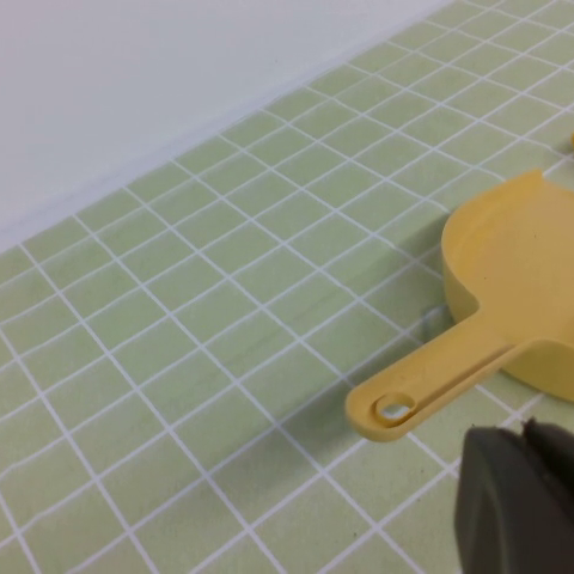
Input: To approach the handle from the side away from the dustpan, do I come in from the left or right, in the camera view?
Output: Left.
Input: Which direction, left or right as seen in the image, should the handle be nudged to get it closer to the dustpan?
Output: Right.
